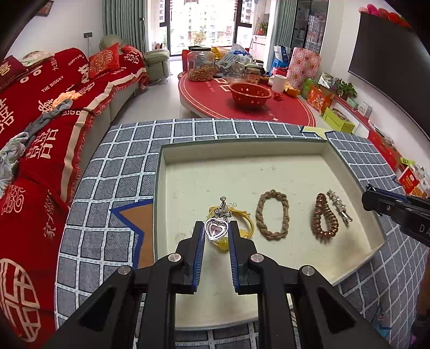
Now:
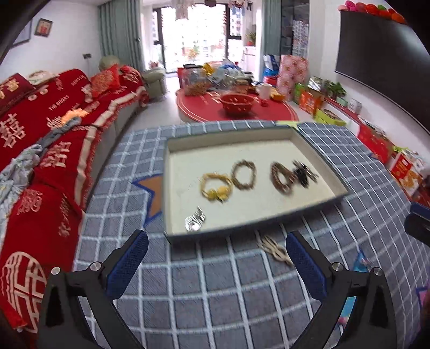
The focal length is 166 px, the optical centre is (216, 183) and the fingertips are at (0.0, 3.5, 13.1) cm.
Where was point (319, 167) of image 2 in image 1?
[356, 203]
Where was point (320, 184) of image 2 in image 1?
[358, 230]
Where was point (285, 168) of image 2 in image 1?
[327, 207]
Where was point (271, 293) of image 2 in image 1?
out of view
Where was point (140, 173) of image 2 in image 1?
[123, 196]
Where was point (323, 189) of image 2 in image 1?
[362, 239]
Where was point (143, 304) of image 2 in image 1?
out of view
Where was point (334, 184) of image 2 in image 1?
[371, 230]
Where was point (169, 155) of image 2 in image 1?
[164, 169]
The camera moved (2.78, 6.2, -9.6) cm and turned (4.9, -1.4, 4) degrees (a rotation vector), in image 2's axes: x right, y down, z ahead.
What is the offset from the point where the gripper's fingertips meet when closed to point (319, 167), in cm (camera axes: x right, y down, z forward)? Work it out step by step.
Match in image 1: (356, 203)
Lens distortion: too large to triangulate
Depth by eye ≈ 28.9 cm
Right of the camera ≈ 20.7 cm
Down from the camera ≈ -3.2 cm
From the fingertips = (right, down, depth) - fingertips = (20.7, -3.2, 28.9) - (0.0, 3.5, 13.1) = (20.7, -6.7, 15.8) cm
Between the fingers? no
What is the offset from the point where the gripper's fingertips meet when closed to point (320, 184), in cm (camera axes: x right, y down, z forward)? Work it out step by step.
Match in image 1: (358, 230)
Lens distortion: too large to triangulate
Depth by eye ≈ 26.9 cm
Right of the camera ≈ 19.5 cm
Down from the camera ≈ 0.1 cm
From the fingertips = (right, down, depth) - fingertips = (19.5, 0.1, 26.9) - (0.0, 3.5, 13.1) = (19.5, -3.4, 13.8) cm
Between the fingers? no
